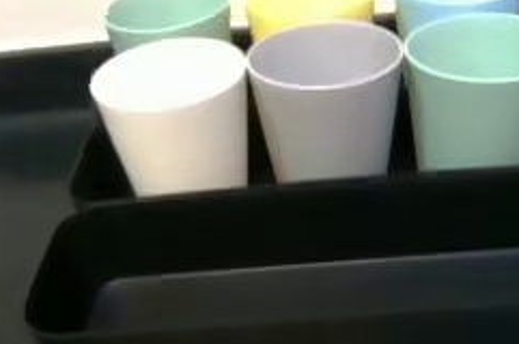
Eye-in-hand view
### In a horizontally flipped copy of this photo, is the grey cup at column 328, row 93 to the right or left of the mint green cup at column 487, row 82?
Right

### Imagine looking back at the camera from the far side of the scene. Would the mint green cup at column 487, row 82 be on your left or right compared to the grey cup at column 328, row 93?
Left

